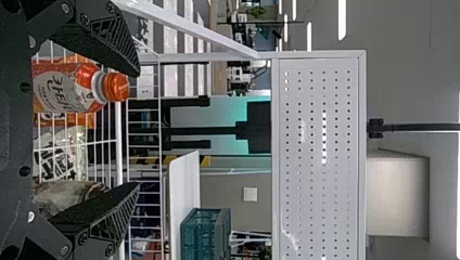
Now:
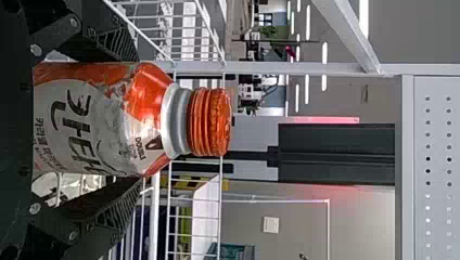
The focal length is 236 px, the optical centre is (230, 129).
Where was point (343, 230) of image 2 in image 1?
hidden
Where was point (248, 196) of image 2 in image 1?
[228, 169]
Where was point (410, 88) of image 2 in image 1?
[277, 67]
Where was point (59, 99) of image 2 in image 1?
[49, 79]
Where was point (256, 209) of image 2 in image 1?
[236, 181]
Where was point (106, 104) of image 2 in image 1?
[68, 80]
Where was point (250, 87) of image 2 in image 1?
[238, 70]
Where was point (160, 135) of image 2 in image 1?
[91, 92]
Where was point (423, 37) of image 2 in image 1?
[391, 17]
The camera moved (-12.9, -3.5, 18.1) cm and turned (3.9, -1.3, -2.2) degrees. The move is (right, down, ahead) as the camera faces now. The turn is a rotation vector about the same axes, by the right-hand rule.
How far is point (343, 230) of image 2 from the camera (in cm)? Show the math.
Match in image 1: hidden, so can't triangulate
Estimated depth ≈ 183.7 cm
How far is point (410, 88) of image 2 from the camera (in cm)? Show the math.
Match in image 1: (277, 67)
Lens distortion: small
Without the rotation = (277, 67) rotated by (-3.9, 1.3, 2.2) degrees = (284, 86)
Parallax in x = 284 − 410 = -126 px
Pixels from centre = 284 − 230 = 54 px
Depth = (focal length × move right − pixels from centre × move ahead) ÷ parallax = (236 × (-12.9) − 54 × 18.1) ÷ (-126) = (-3044.4 − 977.4) ÷ (-126) = -4021.8 ÷ (-126) = 31.9 cm
